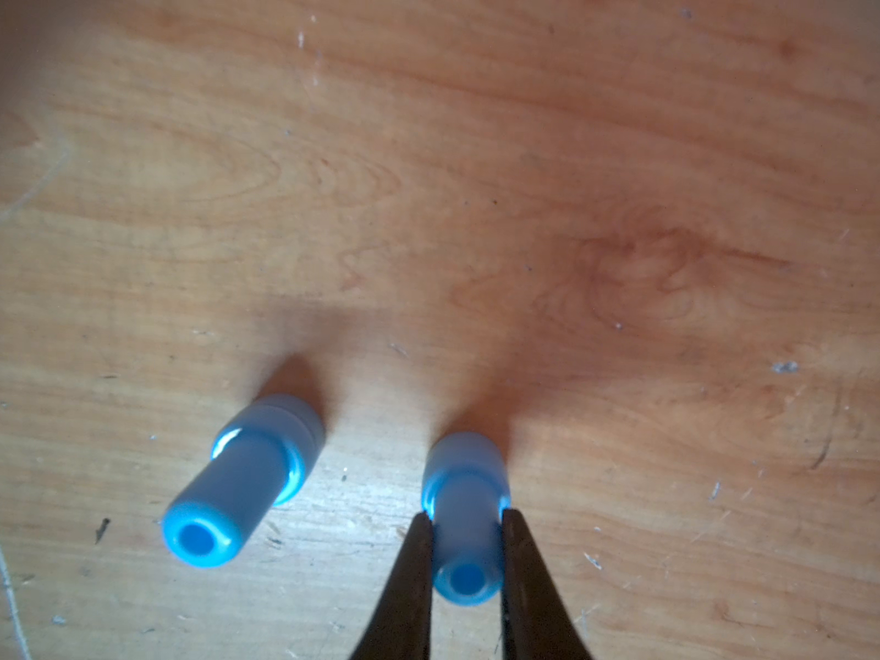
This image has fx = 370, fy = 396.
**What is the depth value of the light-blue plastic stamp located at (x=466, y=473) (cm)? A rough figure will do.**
10 cm

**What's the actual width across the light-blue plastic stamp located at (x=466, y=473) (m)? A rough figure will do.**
0.02 m

